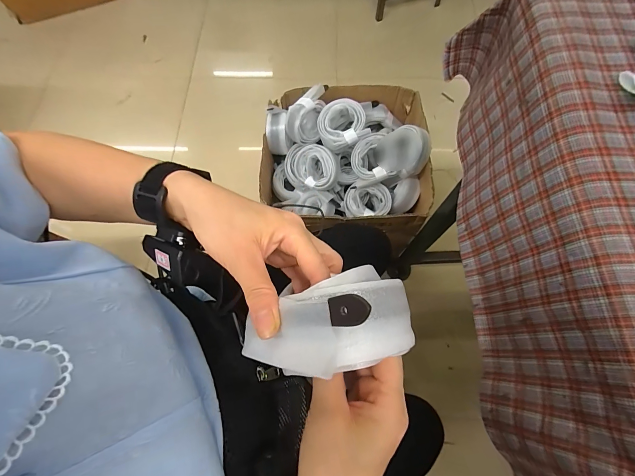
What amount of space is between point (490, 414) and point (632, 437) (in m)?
0.111

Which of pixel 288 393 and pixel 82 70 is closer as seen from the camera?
pixel 288 393

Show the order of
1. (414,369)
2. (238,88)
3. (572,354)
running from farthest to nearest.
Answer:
1. (238,88)
2. (414,369)
3. (572,354)

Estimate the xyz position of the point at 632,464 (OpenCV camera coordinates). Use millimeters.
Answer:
(185, 133, 179)

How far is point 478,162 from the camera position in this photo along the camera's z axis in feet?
1.123

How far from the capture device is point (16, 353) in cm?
16.0

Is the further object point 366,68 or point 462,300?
point 366,68

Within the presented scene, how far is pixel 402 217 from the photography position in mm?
682

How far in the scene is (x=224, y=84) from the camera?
1.435 meters

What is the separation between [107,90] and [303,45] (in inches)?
33.62

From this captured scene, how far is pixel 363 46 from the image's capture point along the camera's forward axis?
1.413m

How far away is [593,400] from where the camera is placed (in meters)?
0.206

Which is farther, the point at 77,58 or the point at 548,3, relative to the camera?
the point at 77,58

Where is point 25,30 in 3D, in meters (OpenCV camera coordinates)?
(-1.181, -0.839, 1.239)

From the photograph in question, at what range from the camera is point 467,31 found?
360 mm

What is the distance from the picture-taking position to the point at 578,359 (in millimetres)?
217

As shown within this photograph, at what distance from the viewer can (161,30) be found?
124.1cm

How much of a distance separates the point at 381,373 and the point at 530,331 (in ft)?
0.481

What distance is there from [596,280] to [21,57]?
1895 mm

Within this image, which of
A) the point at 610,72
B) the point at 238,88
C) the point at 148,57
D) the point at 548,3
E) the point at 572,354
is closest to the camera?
the point at 572,354

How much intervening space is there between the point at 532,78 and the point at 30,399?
0.417 meters

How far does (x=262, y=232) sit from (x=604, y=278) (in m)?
0.232

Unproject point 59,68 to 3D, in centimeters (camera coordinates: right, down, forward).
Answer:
(-105.6, -69.3, 125.4)
